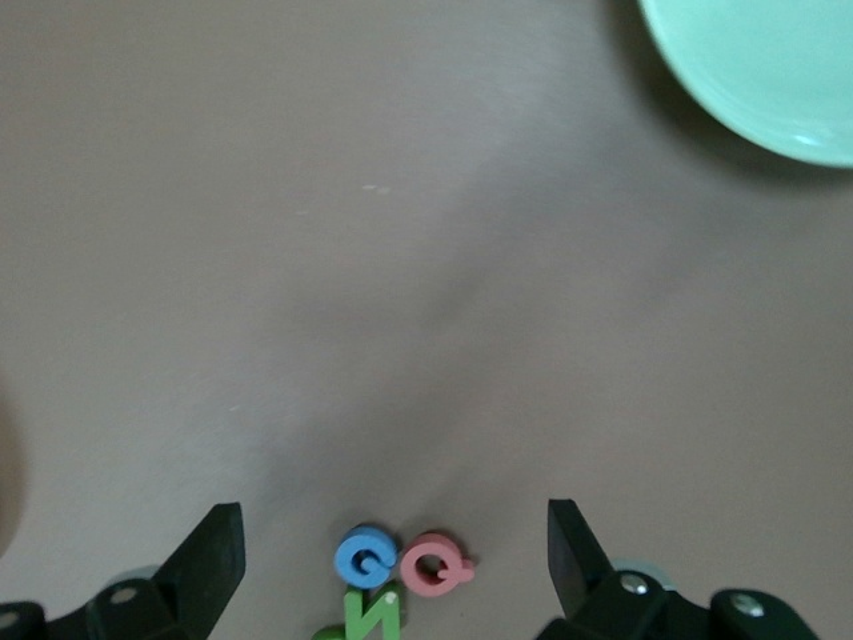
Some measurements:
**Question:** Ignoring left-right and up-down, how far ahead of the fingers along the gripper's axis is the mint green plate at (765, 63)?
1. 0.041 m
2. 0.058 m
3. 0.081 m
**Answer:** 3.

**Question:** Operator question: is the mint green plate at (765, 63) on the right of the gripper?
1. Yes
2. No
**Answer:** 1.

